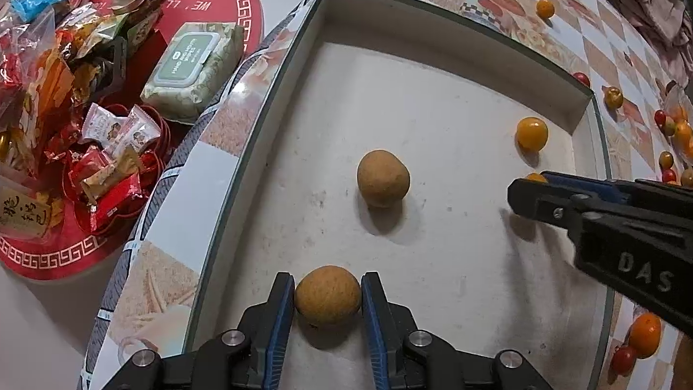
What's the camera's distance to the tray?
approximately 16.8 cm
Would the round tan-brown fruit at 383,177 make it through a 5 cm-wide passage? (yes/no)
yes
